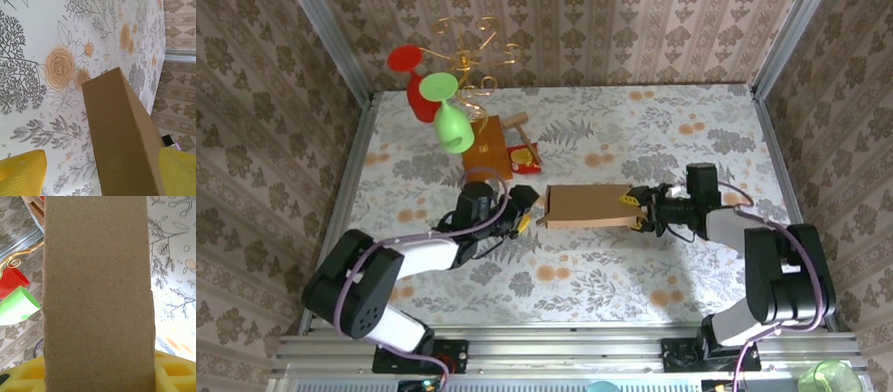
- the cardboard at <98, 290> vs the spot at <10, 367> closest: cardboard at <98, 290>
- farther from camera (the spot at <29, 273> vs the spot at <185, 228>): spot at <29, 273>
- the spot at <140, 297> observed depth (inches): 2.4
- camera range to the spot at <183, 288> (inches): 5.6
- the spot at <31, 348> distance from lens (inches): 31.3
- range to the spot at <36, 223> (inches): 29.4
- true distance the spot at <36, 223> to the cardboard at <98, 290> (inches): 31.9
